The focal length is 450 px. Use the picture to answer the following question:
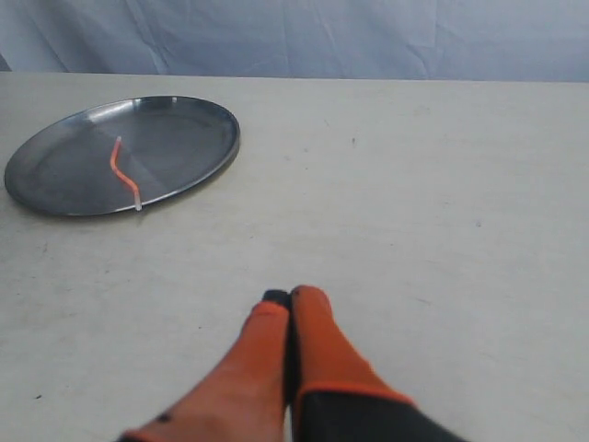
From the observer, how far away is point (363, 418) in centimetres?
6.4

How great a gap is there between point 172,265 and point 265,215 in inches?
3.79

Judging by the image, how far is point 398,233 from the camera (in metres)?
0.394

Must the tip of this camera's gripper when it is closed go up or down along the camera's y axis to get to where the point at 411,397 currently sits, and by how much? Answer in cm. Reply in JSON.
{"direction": "down", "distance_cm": 8.7}

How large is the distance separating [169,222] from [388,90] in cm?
35.7

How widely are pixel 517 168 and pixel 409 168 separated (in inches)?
4.10

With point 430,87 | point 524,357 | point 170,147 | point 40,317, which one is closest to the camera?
point 524,357

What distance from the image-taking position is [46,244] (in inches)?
16.55

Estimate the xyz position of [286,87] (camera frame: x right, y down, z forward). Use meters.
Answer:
(-0.010, -0.165, 0.658)

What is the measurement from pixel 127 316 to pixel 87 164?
24.5cm

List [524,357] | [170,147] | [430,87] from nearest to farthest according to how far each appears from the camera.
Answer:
[524,357] → [170,147] → [430,87]

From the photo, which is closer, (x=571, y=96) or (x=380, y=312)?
(x=380, y=312)

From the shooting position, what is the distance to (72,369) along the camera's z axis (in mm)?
313

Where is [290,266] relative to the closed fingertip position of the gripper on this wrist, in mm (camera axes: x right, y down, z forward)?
(-2, 21, 252)

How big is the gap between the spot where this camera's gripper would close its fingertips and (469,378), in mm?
213

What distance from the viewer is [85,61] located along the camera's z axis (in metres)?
0.937

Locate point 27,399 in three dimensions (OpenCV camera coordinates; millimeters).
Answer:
(-173, 129, 298)

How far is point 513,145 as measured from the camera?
1.607 ft

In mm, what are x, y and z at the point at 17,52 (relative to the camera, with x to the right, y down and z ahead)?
(-541, -292, 898)

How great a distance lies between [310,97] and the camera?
62.9cm

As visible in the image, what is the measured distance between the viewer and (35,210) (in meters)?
0.451

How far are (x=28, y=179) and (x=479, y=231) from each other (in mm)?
465

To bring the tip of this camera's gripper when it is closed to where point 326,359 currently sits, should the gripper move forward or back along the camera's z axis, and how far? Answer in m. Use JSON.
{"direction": "back", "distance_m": 0.038}

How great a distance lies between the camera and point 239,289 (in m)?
0.357

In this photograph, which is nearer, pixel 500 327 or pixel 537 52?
pixel 500 327

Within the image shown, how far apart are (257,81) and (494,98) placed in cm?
33.1
